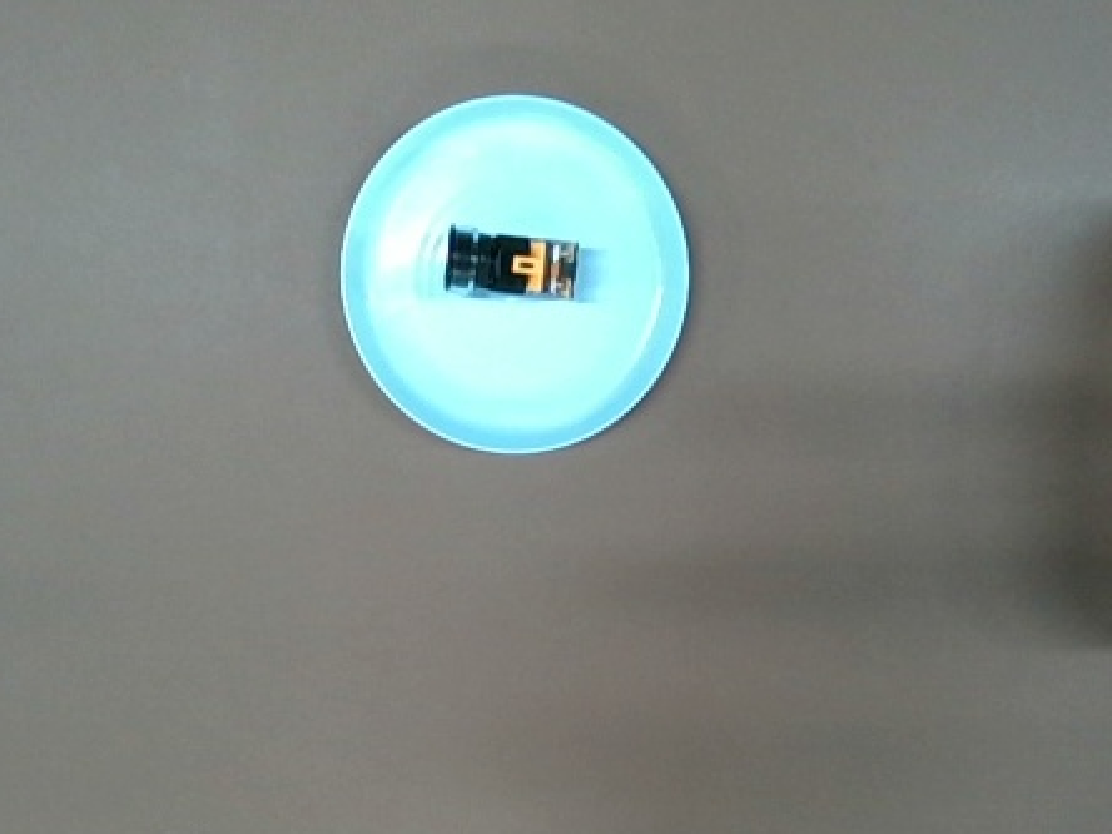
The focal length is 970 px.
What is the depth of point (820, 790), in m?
0.60
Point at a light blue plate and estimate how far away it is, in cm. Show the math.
Position in the image: (504, 374)
Edge pixels: (514, 96), (514, 452)
Apparent span = 452 - 96 = 356 px
Real span ~ 18.5 cm
Depth = focal length * real span / apparent span = 970 * 18.5 / 356 = 50.4 cm
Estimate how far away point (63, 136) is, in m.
0.51
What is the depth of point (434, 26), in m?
0.50
